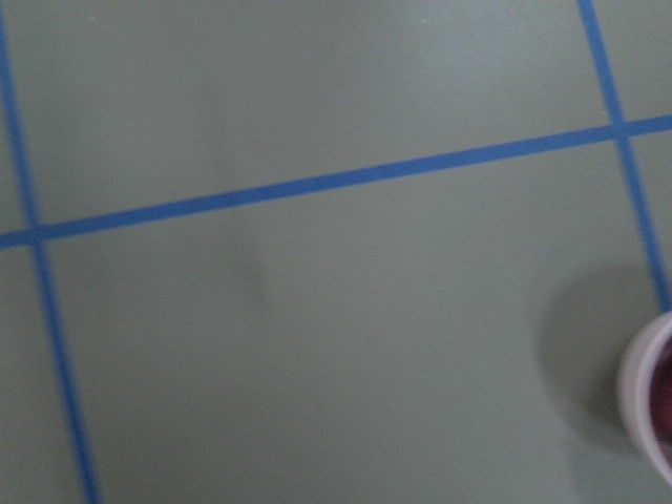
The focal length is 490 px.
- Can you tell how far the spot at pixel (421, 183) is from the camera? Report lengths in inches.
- Approximately 13.5 inches.
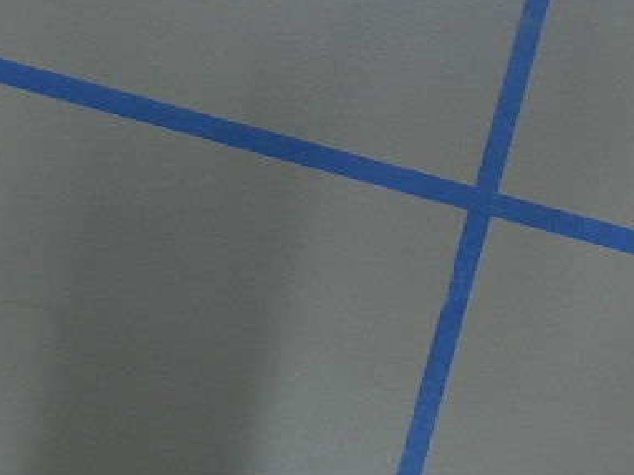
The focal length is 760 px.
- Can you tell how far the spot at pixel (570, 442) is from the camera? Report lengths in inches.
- Approximately 12.7 inches.
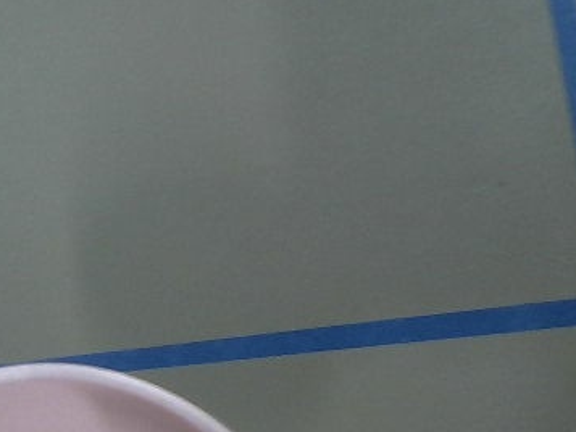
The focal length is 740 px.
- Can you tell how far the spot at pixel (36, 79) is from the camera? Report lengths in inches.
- Approximately 14.9 inches.
